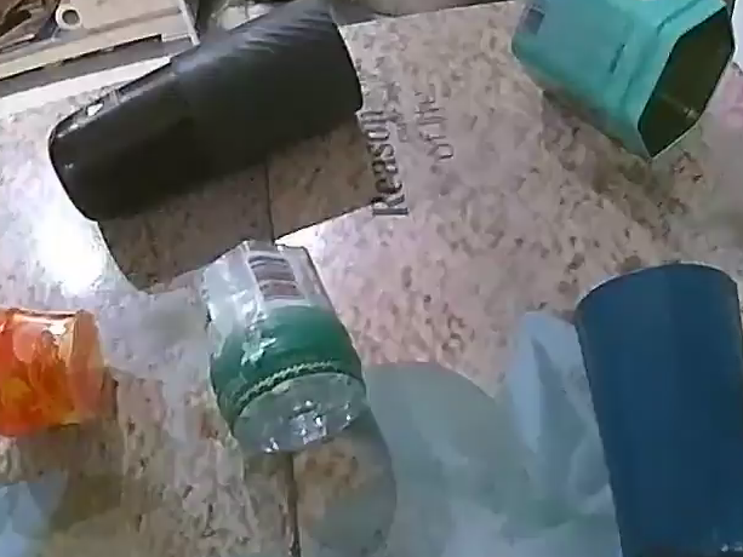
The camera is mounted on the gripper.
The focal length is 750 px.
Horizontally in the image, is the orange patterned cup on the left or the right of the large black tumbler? left
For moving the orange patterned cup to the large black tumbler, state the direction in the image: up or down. up
